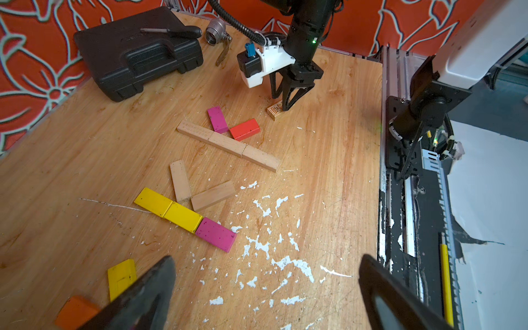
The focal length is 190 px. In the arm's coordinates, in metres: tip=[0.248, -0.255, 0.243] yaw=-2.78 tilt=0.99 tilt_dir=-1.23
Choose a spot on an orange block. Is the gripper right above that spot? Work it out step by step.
Orange block: at (75, 311)
Going straight down, the gripper lands at: (263, 269)
Gap right in the picture ≈ -0.252 m
Gap up in the picture ≈ -0.046 m
Picture right, in the arm's axes = (cos(yaw), sin(yaw)) = (cos(-2.78), sin(-2.78)) = (-0.935, -0.354)
Picture up, in the arm's axes = (-sin(yaw), cos(yaw)) = (0.354, -0.935)
Move = gap right * picture right + gap up * picture up = -0.252 * (-0.935, -0.354) + (-0.046) * (0.354, -0.935) = (0.219, 0.132) m
Target = tip + move = (0.248, -0.255) + (0.219, 0.132) = (0.467, -0.123) m
Distance to move = sqrt(0.219^2 + 0.132^2) = 0.256 m
Lined up (within 0.02 m)? 0.256 >= 0.02, so no
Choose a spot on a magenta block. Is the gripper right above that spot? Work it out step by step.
Magenta block: at (216, 234)
Going straight down, the gripper lands at: (263, 269)
Gap right in the picture ≈ -0.077 m
Gap up in the picture ≈ 0.046 m
Picture right, in the arm's axes = (cos(yaw), sin(yaw)) = (cos(-2.78), sin(-2.78)) = (-0.935, -0.354)
Picture up, in the arm's axes = (-sin(yaw), cos(yaw)) = (0.354, -0.935)
Move = gap right * picture right + gap up * picture up = -0.077 * (-0.935, -0.354) + 0.046 * (0.354, -0.935) = (0.088, -0.016) m
Target = tip + move = (0.248, -0.255) + (0.088, -0.016) = (0.336, -0.271) m
Distance to move = sqrt(0.088^2 + (-0.016)^2) = 0.089 m
Lined up (within 0.02 m)? 0.089 >= 0.02, so no
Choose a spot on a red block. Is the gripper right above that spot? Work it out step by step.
Red block: at (245, 129)
Going straight down, the gripper lands at: (263, 269)
Gap right in the picture ≈ -0.041 m
Gap up in the picture ≈ 0.245 m
Picture right, in the arm's axes = (cos(yaw), sin(yaw)) = (cos(-2.78), sin(-2.78)) = (-0.935, -0.354)
Picture up, in the arm's axes = (-sin(yaw), cos(yaw)) = (0.354, -0.935)
Move = gap right * picture right + gap up * picture up = -0.041 * (-0.935, -0.354) + 0.245 * (0.354, -0.935) = (0.125, -0.215) m
Target = tip + move = (0.248, -0.255) + (0.125, -0.215) = (0.373, -0.470) m
Distance to move = sqrt(0.125^2 + (-0.215)^2) = 0.249 m
Lined up (within 0.02 m)? 0.249 >= 0.02, so no
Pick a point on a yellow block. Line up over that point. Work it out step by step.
Yellow block: at (121, 276)
Going straight down, the gripper lands at: (263, 269)
Gap right in the picture ≈ -0.206 m
Gap up in the picture ≈ -0.009 m
Picture right, in the arm's axes = (cos(yaw), sin(yaw)) = (cos(-2.78), sin(-2.78)) = (-0.935, -0.354)
Picture up, in the arm's axes = (-sin(yaw), cos(yaw)) = (0.354, -0.935)
Move = gap right * picture right + gap up * picture up = -0.206 * (-0.935, -0.354) + (-0.009) * (0.354, -0.935) = (0.189, 0.081) m
Target = tip + move = (0.248, -0.255) + (0.189, 0.081) = (0.437, -0.174) m
Distance to move = sqrt(0.189^2 + 0.081^2) = 0.206 m
Lined up before the move (within 0.02 m)? 0.206 >= 0.02, so no
